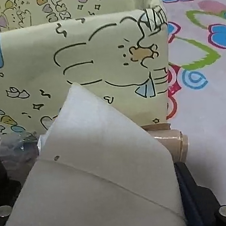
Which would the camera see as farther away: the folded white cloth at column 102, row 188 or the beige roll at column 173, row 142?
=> beige roll
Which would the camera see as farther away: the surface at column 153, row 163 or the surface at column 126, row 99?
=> surface at column 126, row 99
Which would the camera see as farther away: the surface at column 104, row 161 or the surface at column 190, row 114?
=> surface at column 190, row 114
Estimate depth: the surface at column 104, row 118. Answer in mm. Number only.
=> 99
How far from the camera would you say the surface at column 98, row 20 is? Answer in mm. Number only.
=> 94
